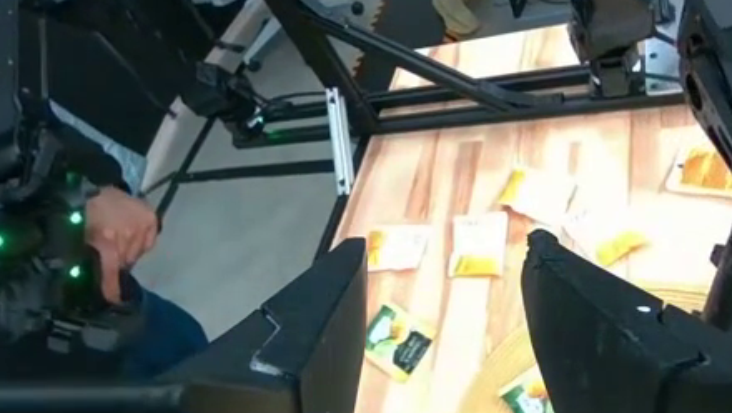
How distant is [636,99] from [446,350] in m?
0.37

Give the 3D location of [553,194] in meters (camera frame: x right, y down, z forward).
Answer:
(0.219, -0.015, 0.620)

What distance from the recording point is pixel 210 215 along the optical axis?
93.66 inches

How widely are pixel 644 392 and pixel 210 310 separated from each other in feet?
6.83

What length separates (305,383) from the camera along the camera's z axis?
0.210ft

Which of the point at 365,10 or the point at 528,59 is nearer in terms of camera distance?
the point at 528,59

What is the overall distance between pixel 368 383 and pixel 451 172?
0.943ft

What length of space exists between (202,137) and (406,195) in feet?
7.51

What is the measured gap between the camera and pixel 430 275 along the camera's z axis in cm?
64.2

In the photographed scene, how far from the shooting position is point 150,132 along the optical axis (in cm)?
286.7

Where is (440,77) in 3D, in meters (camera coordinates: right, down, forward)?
(0.097, -0.168, 0.691)

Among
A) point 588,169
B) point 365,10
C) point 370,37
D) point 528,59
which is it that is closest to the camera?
point 588,169

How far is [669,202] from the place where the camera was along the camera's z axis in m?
0.55

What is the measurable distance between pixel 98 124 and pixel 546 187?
2472mm

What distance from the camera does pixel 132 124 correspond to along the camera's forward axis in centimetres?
277.3

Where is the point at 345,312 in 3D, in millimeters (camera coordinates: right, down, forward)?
(-3, 16, 84)

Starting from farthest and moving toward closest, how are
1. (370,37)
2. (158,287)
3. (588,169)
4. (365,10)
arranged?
(365,10)
(158,287)
(370,37)
(588,169)

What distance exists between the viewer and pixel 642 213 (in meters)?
0.56

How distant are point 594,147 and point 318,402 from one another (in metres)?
0.64

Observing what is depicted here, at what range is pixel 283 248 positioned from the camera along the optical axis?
2.04 metres

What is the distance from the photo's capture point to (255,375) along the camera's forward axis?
0.195ft

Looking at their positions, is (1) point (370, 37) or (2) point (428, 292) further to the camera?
(1) point (370, 37)

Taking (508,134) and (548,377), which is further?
(508,134)
